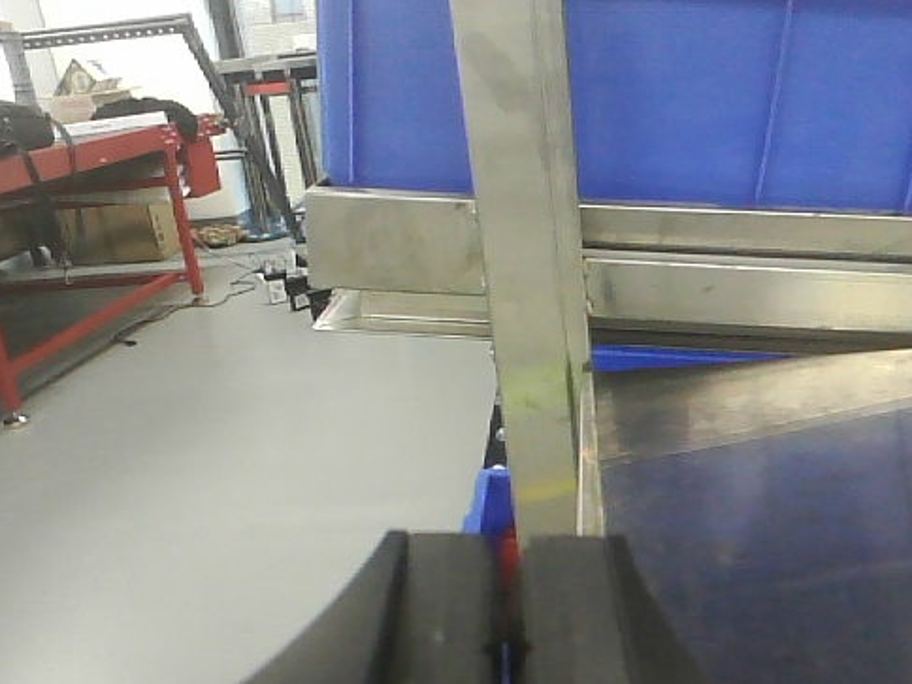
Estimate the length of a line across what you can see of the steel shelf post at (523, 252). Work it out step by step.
Actual size ≈ 6.1 cm
Edges: (485, 257), (580, 245)
Apparent size = √((580 - 485)² + (257 - 245)²) = 96 px
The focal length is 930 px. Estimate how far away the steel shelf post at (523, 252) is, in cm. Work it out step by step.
Distance = focal length × actual size / apparent size = 930 × 6.1 / 96 = 59.1 cm
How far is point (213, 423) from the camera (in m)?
2.574
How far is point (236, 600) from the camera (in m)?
1.718
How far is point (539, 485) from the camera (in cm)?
64.8
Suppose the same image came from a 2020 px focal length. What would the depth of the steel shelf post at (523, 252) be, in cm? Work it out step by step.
Distance = focal length × actual size / apparent size = 2020 × 6.1 / 96 = 128.4 cm
